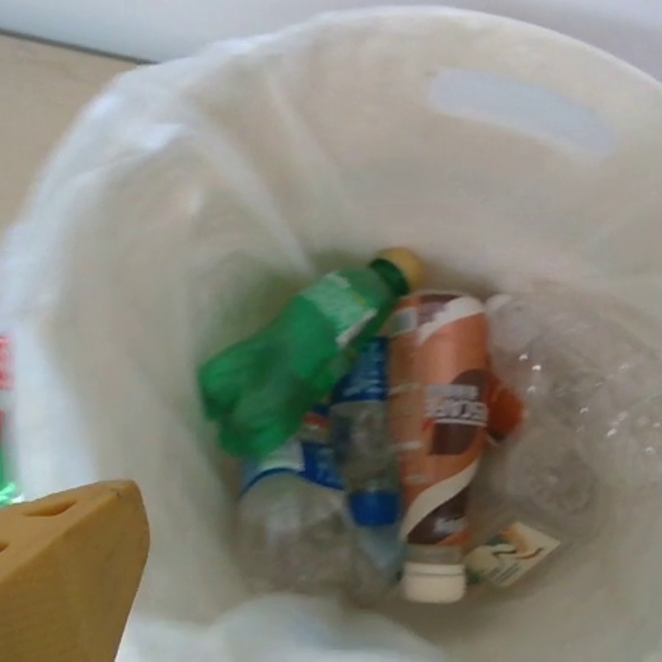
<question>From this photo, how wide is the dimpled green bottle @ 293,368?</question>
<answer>49 millimeters</answer>
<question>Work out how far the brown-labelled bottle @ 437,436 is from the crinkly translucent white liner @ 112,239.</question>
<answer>191 millimeters</answer>
